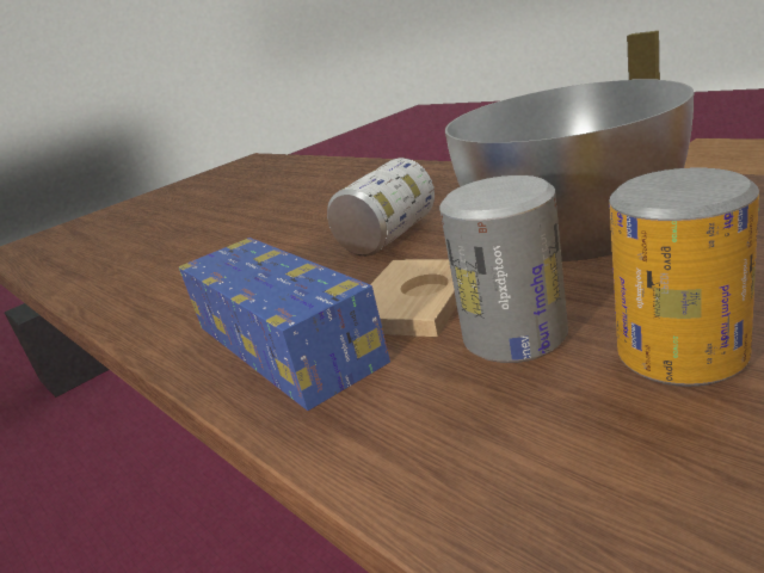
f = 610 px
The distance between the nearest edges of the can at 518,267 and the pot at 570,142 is 6.4 cm.
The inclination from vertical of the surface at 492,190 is 90°.
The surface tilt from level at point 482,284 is 90°.
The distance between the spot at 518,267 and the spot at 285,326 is 15.0 cm.
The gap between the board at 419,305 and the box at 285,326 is 0.5 cm.
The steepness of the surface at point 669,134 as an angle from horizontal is 86°.
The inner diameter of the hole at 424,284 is 4.1 cm.
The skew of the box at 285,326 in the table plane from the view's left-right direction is 53°.
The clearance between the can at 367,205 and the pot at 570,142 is 5.6 cm.
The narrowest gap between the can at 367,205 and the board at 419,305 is 4.3 cm.
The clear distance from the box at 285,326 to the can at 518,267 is 5.5 cm.
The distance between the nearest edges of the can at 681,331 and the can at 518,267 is 3.5 cm.
